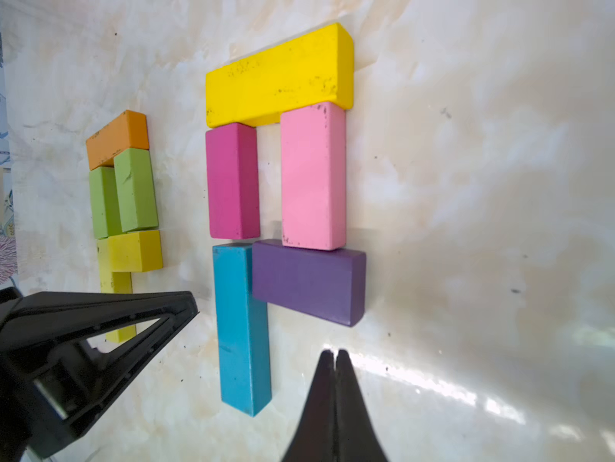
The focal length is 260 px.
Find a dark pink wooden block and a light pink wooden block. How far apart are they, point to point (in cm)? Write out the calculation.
Dark pink wooden block: pixel (231, 180), depth ≈ 14.5 cm
Light pink wooden block: pixel (313, 176), depth ≈ 11.7 cm
Gap in the image plane ≈ 4.9 cm
Depth gap = 14.5 − 11.7 = 2.8 cm
Straight-line distance = √(gap in the image plane² + depth gap²) = √(4.9² + 2.8²) = 5.6 cm
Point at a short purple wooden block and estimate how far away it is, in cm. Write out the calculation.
Position in the image: (310, 282)
Opposite edges: (304, 313), (312, 249)
Apparent size = √((312 − 304)² + (313 − 249)²) = 64 px
True size ≈ 2.9 cm
Distance = focal length × true size / apparent size = 260 × 2.9 / 64 = 11.8 cm
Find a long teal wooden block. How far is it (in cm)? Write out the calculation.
Position in the image: (241, 332)
Opposite edges: (237, 243), (248, 414)
Apparent size = √((248 − 237)² + (414 − 243)²) = 171 px
True size ≈ 9.1 cm
Distance = focal length × true size / apparent size = 260 × 9.1 / 171 = 13.8 cm
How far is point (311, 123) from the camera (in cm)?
11.6
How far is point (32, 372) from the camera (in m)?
0.110
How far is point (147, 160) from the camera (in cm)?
21.3
